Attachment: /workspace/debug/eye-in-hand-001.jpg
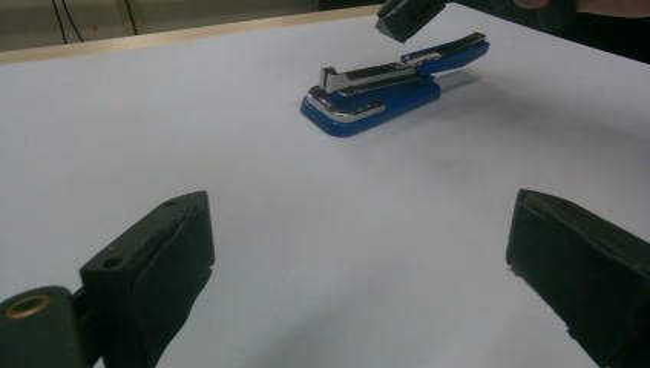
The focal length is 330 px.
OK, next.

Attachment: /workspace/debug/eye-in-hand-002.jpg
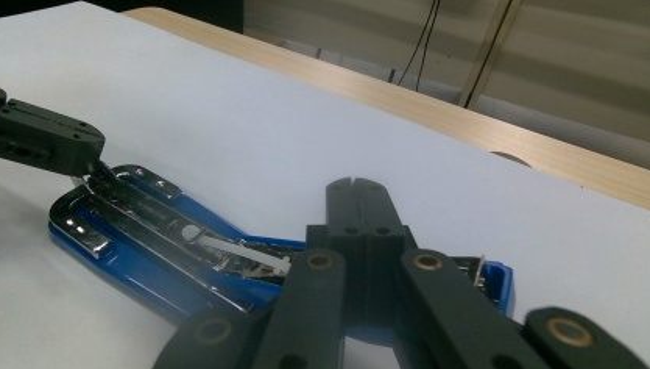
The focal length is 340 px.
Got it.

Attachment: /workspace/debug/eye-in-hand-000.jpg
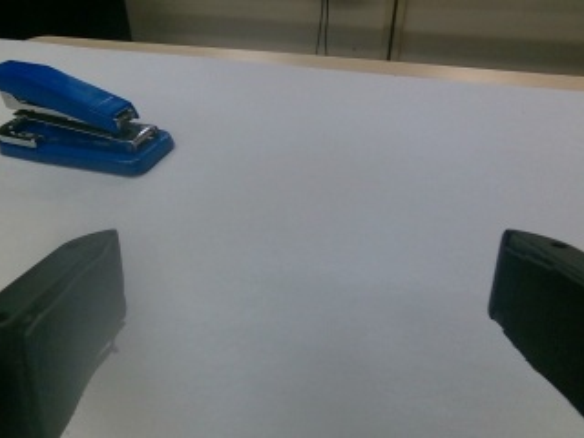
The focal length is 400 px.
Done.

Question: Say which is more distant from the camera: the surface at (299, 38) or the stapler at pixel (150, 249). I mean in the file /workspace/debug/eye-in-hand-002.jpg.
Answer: surface at (299, 38)

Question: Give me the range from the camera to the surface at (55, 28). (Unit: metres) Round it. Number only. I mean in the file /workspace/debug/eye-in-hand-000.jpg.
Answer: 0.99

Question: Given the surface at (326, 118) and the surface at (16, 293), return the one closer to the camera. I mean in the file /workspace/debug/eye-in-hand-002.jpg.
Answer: surface at (16, 293)

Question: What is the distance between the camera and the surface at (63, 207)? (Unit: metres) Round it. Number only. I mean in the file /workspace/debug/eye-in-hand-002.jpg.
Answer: 0.17

